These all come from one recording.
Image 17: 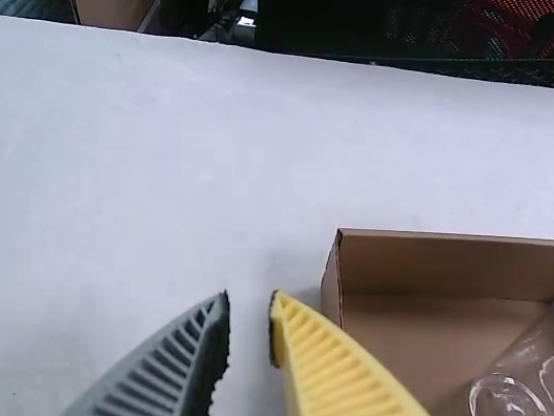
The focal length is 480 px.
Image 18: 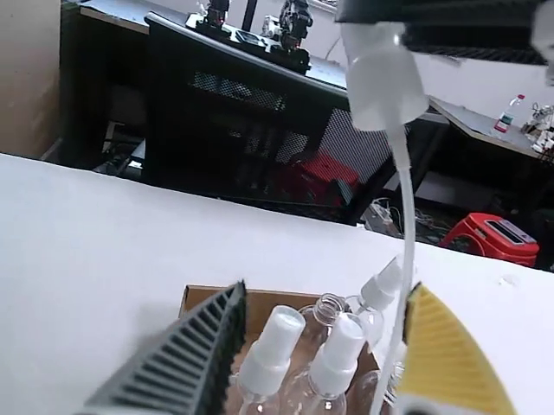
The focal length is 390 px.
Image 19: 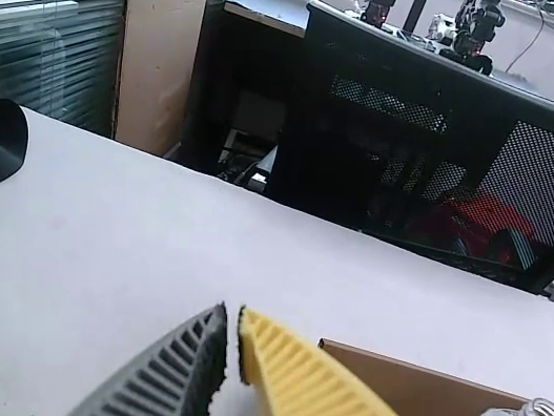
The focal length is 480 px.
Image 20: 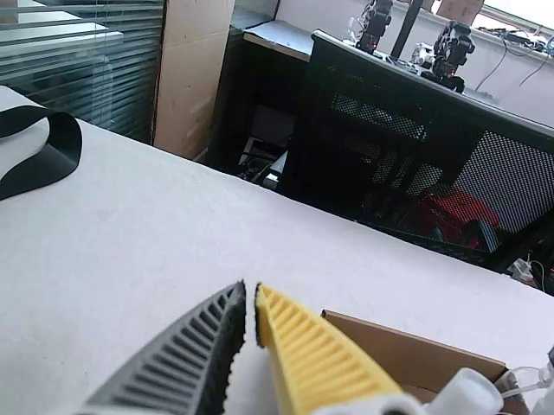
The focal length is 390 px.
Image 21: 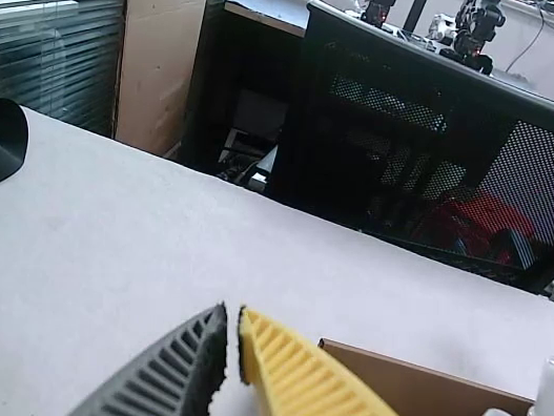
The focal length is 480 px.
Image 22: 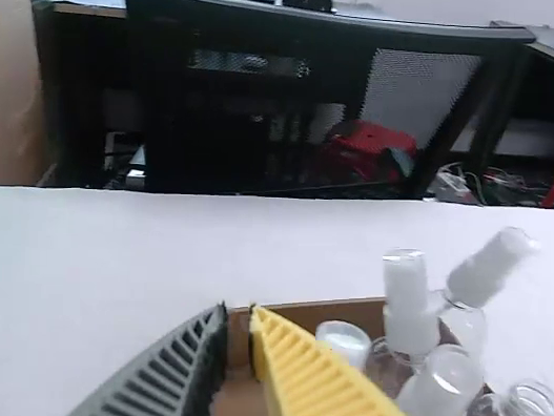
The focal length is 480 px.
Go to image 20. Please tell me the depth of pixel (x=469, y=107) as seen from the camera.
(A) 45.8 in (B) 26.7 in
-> (B) 26.7 in
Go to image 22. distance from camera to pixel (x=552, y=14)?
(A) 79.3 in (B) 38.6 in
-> (A) 79.3 in
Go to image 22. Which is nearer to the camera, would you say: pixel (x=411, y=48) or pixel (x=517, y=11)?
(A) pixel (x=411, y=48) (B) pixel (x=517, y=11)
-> (A) pixel (x=411, y=48)
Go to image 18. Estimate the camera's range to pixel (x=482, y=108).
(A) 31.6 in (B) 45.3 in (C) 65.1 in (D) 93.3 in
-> (D) 93.3 in
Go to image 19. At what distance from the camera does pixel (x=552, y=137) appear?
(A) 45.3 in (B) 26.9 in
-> (B) 26.9 in
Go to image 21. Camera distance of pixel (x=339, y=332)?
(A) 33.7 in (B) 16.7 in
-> (B) 16.7 in
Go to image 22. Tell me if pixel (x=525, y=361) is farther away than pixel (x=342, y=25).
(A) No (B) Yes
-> (A) No
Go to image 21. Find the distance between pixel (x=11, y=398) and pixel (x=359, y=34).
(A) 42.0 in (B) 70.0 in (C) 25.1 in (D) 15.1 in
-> (C) 25.1 in
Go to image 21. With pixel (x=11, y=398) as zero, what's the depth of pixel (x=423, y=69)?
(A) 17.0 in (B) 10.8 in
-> (A) 17.0 in
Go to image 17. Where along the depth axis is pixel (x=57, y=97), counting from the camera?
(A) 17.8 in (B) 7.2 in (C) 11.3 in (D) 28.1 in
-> (C) 11.3 in
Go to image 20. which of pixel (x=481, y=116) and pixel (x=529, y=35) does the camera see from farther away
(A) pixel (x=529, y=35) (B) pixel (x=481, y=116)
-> (A) pixel (x=529, y=35)
